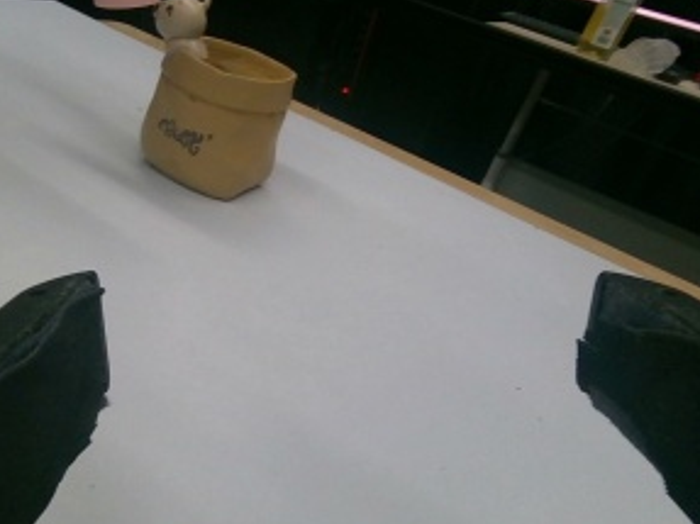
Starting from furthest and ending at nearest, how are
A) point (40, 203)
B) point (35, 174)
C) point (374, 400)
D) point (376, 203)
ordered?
point (376, 203) > point (35, 174) > point (40, 203) > point (374, 400)

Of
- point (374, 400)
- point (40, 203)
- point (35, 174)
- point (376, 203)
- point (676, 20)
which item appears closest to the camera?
point (374, 400)

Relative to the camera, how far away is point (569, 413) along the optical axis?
9.96 inches

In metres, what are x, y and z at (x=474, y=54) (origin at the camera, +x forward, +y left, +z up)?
(1.692, -0.383, 0.648)

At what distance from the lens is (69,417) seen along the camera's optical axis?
2.84 inches

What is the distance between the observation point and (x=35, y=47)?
45.0 centimetres

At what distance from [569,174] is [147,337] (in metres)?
1.73

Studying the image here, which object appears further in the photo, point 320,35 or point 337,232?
point 320,35

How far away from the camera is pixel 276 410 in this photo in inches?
7.79

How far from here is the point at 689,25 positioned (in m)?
1.40

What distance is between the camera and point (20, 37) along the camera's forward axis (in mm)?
458

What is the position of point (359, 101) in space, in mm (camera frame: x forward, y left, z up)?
(1992, -32, 603)

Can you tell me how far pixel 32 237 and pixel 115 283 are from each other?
5.0cm

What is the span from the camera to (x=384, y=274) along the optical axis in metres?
0.31

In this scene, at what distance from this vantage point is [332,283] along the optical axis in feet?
0.93

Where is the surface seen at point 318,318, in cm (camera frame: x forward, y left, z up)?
(25.3, 1.6, -2.7)

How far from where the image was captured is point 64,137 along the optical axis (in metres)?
0.33

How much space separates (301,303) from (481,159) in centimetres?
158.8

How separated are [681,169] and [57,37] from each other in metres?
1.65

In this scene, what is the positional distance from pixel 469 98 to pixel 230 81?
156.7 centimetres

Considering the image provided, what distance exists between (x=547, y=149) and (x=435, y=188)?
141.1cm

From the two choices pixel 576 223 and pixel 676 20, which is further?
pixel 576 223

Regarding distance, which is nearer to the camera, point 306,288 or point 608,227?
point 306,288
